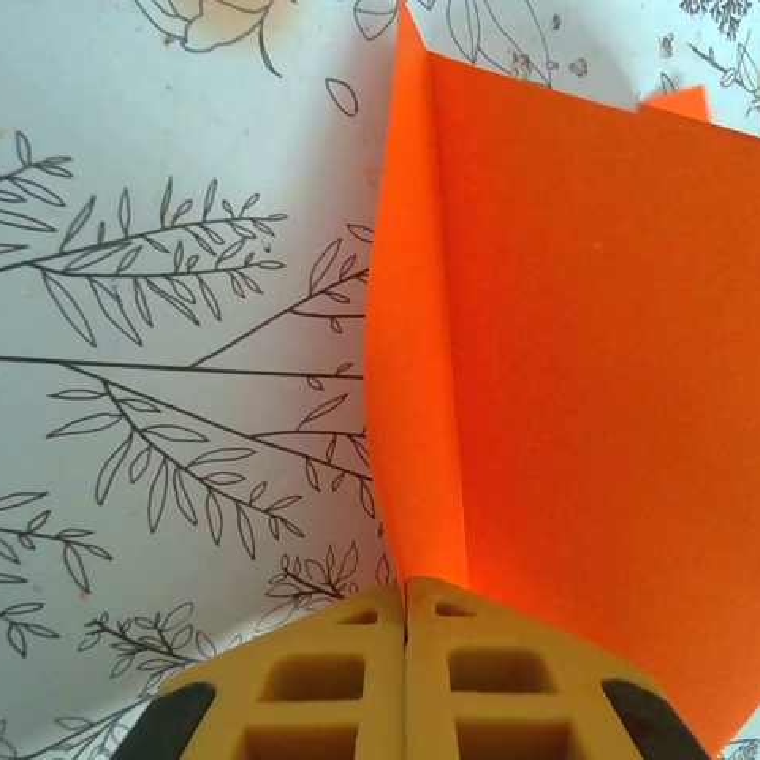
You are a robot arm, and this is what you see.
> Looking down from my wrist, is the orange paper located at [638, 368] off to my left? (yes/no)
No.
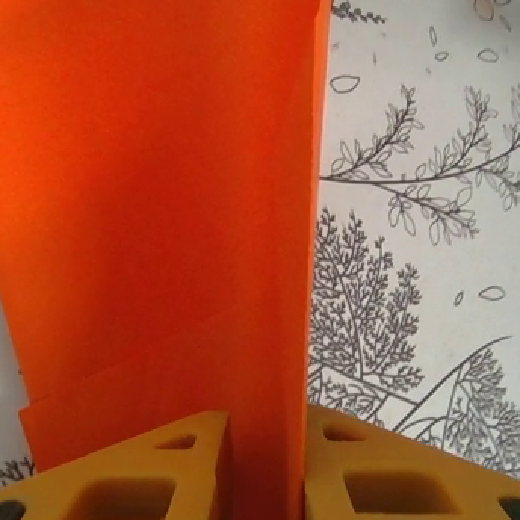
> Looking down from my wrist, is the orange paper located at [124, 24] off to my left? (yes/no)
Yes.
